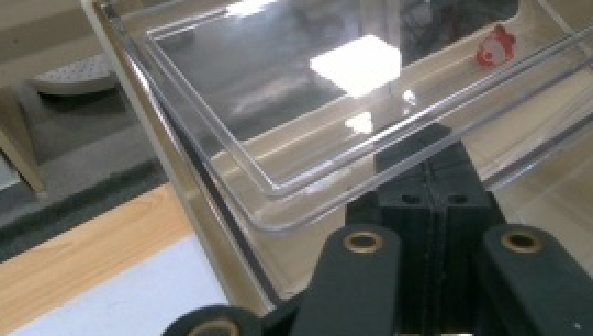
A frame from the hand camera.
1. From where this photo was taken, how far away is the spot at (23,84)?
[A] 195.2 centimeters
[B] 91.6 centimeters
[A]
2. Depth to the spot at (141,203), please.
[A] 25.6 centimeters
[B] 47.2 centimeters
[B]
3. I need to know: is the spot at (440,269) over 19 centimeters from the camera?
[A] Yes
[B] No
[B]
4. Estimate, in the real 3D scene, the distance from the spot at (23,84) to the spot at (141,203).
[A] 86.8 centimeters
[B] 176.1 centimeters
[B]
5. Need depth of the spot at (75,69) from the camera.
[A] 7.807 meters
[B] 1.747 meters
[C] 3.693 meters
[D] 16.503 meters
[B]
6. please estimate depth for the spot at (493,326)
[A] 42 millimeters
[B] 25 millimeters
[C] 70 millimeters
[C]
